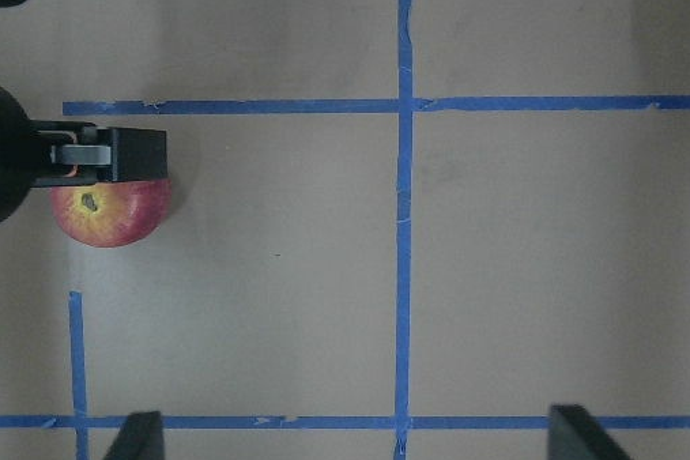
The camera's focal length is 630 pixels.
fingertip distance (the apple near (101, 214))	0.287 metres
